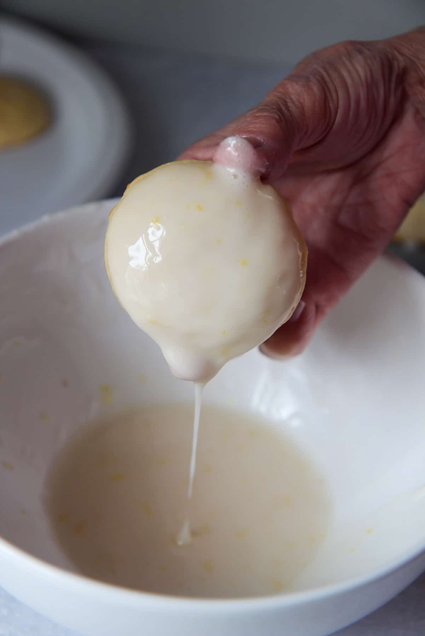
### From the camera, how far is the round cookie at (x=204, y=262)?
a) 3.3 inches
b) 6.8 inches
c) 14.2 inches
c

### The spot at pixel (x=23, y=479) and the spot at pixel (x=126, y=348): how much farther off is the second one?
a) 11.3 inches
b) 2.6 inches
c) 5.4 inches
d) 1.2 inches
b

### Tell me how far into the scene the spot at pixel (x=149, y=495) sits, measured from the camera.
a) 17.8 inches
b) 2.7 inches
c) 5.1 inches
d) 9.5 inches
a

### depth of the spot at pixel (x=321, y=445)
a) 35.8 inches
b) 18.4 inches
b

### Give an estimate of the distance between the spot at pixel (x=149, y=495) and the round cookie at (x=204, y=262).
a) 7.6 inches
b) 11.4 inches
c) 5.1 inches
c

